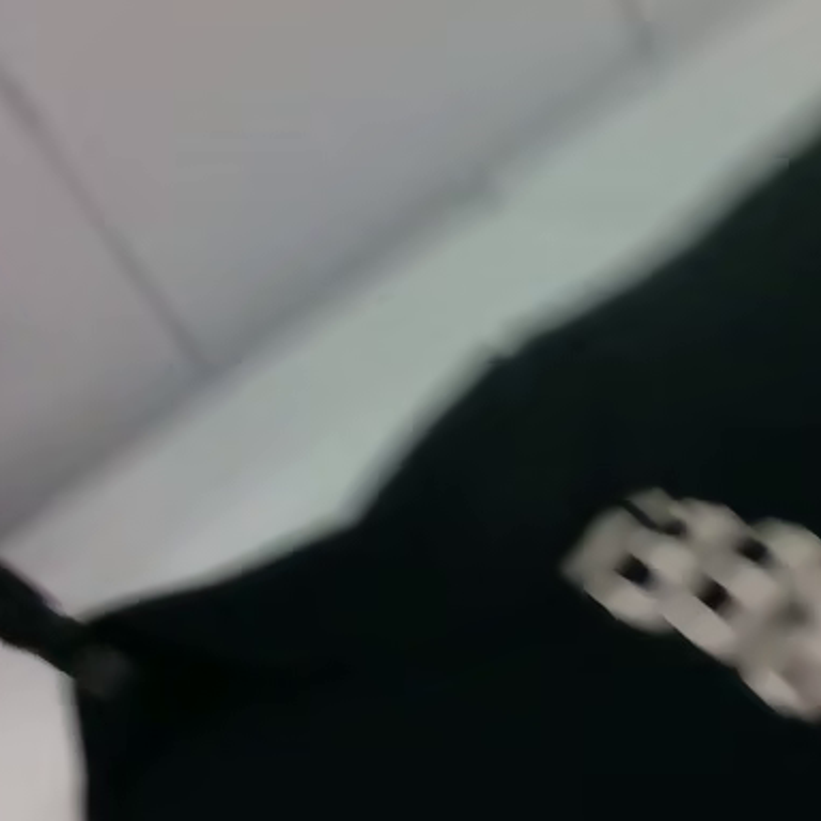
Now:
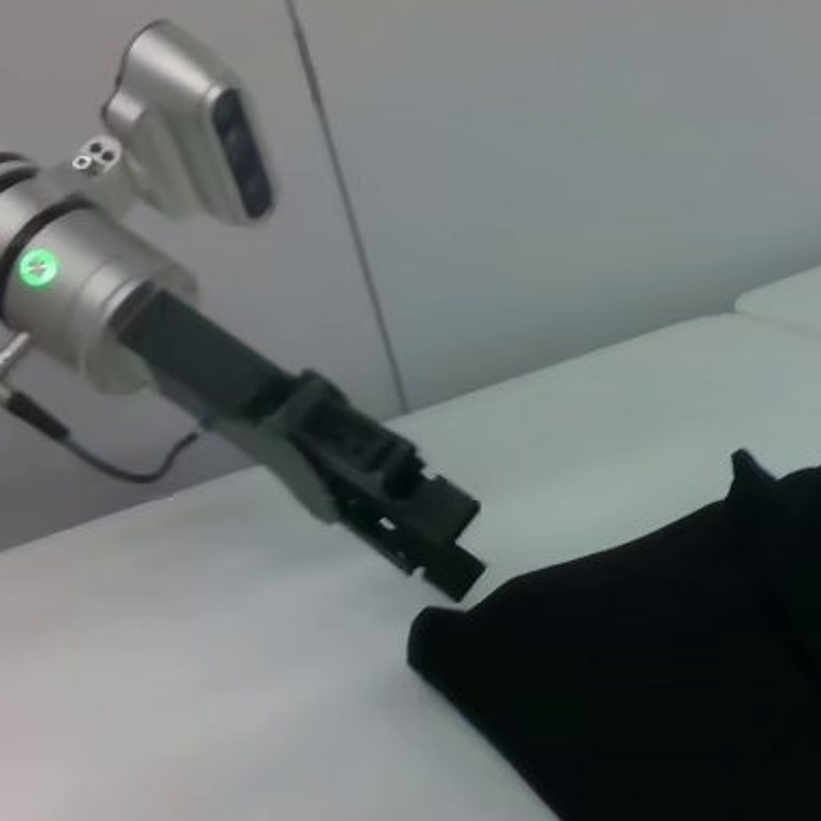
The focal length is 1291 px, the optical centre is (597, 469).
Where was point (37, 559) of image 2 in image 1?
out of view
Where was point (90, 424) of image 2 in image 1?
out of view
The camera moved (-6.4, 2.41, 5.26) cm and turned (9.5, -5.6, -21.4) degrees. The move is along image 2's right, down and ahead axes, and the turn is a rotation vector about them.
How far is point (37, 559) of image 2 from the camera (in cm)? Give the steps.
In image 1: out of view, so can't triangulate
Depth by eye ~ 68.8 cm
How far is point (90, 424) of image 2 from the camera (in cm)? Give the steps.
In image 1: out of view, so can't triangulate
Depth by eye ~ 77.4 cm
